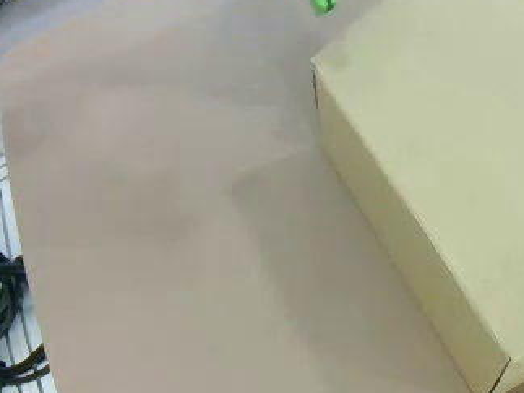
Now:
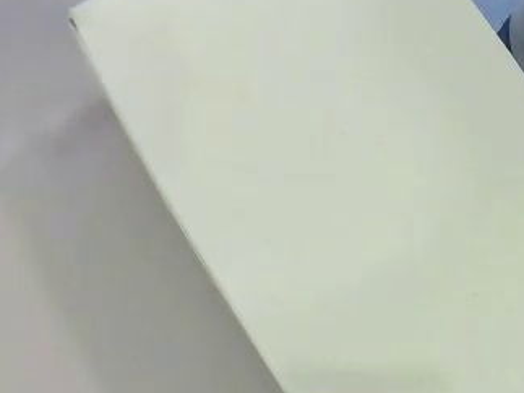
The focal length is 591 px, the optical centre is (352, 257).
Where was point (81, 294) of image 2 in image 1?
[308, 242]
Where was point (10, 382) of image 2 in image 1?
[227, 302]
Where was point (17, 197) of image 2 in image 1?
[263, 175]
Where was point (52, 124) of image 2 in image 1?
[299, 132]
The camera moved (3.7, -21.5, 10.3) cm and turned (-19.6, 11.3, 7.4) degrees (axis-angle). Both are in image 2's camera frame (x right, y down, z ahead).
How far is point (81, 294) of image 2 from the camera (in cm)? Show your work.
Match in image 1: (308, 242)
Lens distortion: too large to triangulate
Depth ≈ 40.9 cm
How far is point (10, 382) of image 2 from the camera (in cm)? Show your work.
Match in image 1: (227, 302)
Lens distortion: too large to triangulate
Depth ≈ 40.2 cm
